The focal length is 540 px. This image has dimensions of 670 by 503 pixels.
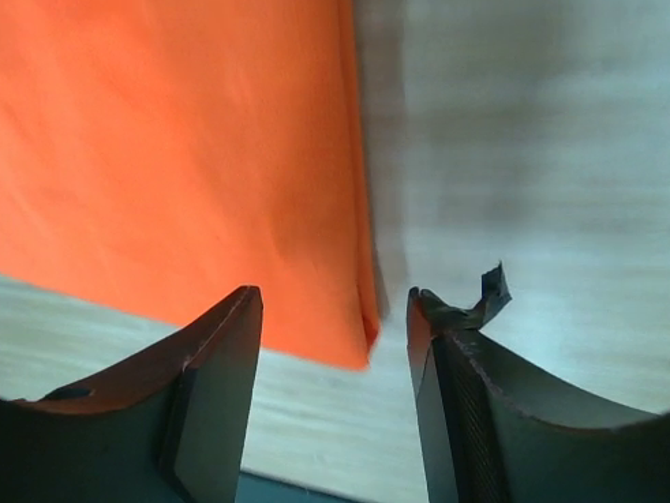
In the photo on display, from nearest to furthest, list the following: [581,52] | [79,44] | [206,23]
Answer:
[581,52] → [206,23] → [79,44]

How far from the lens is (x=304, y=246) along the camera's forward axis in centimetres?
18.1

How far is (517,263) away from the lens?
0.167 meters

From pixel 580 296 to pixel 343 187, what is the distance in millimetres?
81

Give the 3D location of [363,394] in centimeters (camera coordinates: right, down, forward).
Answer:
(1.3, 6.2, 23.4)

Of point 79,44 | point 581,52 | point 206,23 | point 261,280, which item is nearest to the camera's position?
point 581,52

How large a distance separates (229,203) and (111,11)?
68 mm

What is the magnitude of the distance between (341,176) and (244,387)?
6.9 centimetres

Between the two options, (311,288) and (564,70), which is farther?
(311,288)

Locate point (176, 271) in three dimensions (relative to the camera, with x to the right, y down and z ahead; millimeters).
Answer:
(-65, 8, 219)

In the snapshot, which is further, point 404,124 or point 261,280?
point 261,280

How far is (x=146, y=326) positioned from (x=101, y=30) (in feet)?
0.498

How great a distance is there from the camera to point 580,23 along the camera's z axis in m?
0.123

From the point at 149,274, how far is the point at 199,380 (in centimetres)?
15.3

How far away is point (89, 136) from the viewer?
0.629 ft

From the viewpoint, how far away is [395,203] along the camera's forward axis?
0.172 meters

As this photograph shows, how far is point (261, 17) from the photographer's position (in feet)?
0.455

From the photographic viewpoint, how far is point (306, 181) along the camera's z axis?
0.541 feet

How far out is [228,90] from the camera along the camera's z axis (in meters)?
0.156

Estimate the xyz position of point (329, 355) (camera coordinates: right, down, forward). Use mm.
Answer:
(-2, 40, 210)

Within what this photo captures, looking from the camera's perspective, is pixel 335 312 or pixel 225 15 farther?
pixel 335 312

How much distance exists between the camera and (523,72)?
0.134 metres

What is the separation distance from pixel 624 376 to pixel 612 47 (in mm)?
109
